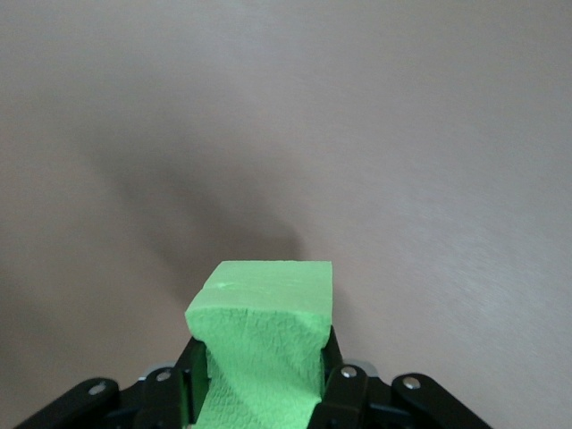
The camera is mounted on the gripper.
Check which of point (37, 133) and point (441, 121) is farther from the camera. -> Farther: point (37, 133)
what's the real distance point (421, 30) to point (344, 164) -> My estimate is 9 centimeters.
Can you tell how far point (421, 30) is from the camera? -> Maybe 21 centimeters.
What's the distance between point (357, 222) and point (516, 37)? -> The distance is about 14 centimeters.
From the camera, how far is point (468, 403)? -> Roughly 22 centimeters.
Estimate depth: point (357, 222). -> 22 centimeters.
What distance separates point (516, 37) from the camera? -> 20 centimeters.
